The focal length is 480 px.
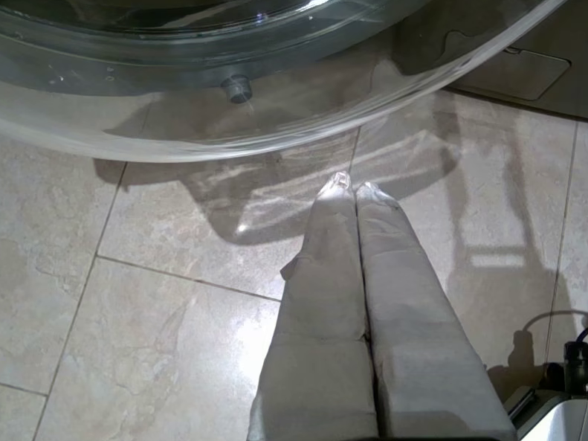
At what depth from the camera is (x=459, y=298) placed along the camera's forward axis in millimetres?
698

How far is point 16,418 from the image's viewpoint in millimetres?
681

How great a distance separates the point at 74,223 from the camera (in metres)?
0.741

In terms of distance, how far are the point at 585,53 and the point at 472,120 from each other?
0.193 metres

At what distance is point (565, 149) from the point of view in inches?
29.28

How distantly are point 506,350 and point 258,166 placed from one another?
459 millimetres

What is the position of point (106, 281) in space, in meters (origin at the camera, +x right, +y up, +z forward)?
(-0.279, -0.091, 0.718)

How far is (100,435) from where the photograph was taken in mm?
670

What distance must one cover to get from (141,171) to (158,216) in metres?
0.081

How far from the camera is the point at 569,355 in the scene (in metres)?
0.470

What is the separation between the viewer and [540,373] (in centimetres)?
66.8

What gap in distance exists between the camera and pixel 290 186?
2.445 ft

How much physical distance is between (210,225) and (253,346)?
0.192 m

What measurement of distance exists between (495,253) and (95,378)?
2.009ft

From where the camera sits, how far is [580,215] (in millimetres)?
719

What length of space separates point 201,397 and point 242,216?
0.269 m

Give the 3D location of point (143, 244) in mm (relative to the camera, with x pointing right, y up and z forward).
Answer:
(-228, -36, 730)

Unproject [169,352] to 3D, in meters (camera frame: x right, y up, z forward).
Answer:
(-0.180, -0.191, 0.692)
